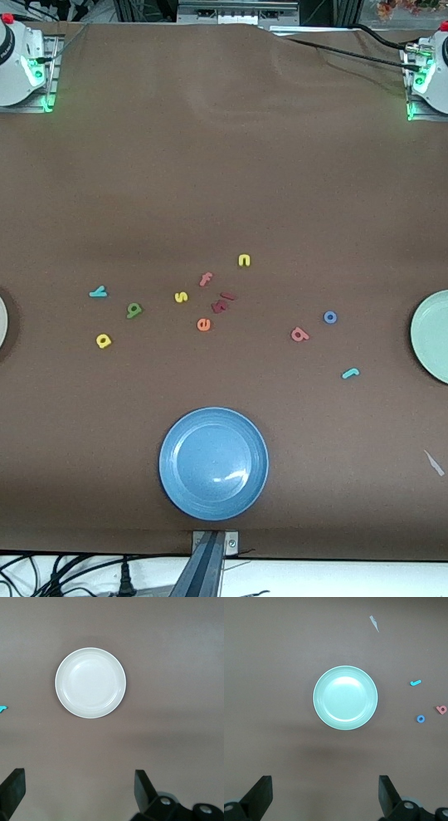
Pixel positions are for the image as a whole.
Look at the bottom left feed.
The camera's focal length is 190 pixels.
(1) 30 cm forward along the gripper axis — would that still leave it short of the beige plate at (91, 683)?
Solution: Yes
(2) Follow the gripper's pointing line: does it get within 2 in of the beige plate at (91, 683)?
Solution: No
